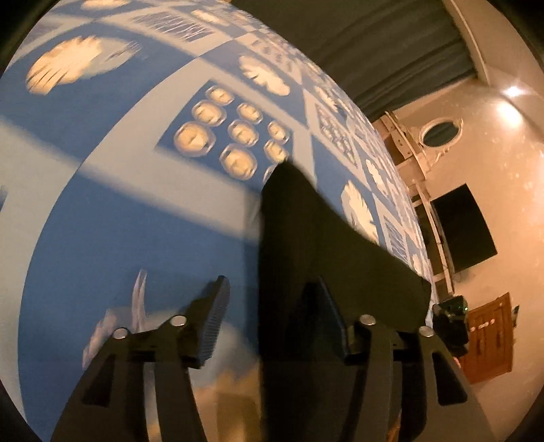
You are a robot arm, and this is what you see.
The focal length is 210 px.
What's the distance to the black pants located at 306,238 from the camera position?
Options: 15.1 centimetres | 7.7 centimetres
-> 15.1 centimetres
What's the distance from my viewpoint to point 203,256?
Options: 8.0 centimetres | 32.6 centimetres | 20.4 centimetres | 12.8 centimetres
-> 12.8 centimetres
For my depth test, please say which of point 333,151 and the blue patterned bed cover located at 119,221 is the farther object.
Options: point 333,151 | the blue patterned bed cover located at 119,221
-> point 333,151
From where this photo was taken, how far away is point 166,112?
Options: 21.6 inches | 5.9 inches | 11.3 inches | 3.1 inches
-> 5.9 inches
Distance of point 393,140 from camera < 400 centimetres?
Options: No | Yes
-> Yes
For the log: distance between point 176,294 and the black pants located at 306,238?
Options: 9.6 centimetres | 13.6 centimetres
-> 9.6 centimetres
